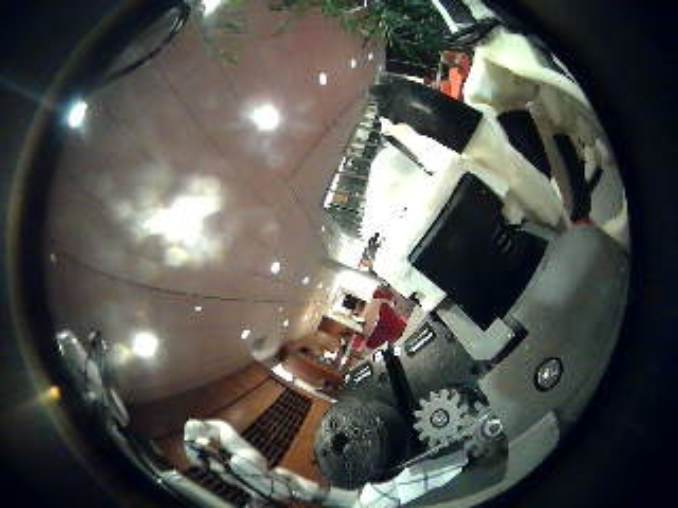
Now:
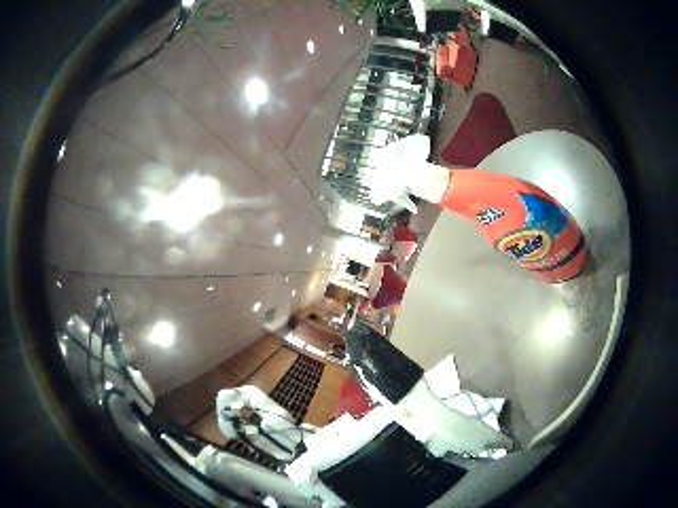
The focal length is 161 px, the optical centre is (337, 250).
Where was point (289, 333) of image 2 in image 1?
[277, 365]
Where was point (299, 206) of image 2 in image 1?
[299, 236]
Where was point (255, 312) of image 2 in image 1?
[243, 339]
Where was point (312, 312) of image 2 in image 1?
[304, 345]
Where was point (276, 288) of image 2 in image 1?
[267, 317]
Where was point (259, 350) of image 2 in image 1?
[244, 378]
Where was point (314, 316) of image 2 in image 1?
[306, 349]
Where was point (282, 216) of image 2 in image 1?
[281, 244]
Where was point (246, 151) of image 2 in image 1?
[252, 176]
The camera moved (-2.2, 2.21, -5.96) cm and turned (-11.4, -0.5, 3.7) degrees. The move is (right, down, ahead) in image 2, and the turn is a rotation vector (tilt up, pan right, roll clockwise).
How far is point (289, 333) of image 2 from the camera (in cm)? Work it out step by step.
Match in image 1: (277, 365)
Lens distortion: too large to triangulate
Depth by eye ~ 524.1 cm
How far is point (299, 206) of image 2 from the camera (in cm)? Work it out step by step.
Match in image 1: (299, 236)
Lens distortion: small
Without the rotation = (299, 236) rotated by (11.4, 0.5, -3.7) degrees = (297, 205)
Parallax in x = 297 - 299 = -2 px, too small to triangulate
Depth by eye ~ 384.5 cm
